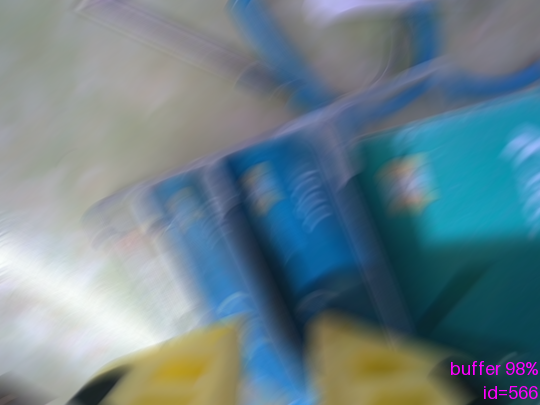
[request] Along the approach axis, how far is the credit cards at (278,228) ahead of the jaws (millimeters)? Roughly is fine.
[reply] 6
